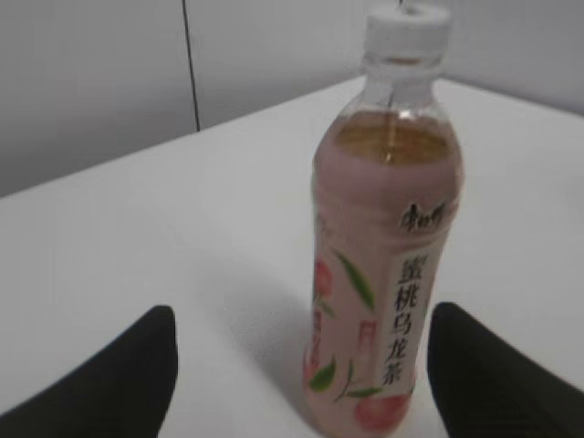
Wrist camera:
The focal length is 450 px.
Please determine whether the point at (153, 62) is closer to the camera than the point at (336, 203). Write 1 for yes and 0 for no.
0
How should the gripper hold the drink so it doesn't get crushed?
Gently, around the middle
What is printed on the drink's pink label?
It has peaches, green leaves and dark Chinese characters.
Which of these is closer to the viewer: the point at (85, 117) or the bottle @ (388, 265)?
bottle @ (388, 265)
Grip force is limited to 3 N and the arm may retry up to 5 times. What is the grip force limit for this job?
3 N
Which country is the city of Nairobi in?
Kenya
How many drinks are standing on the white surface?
Just one
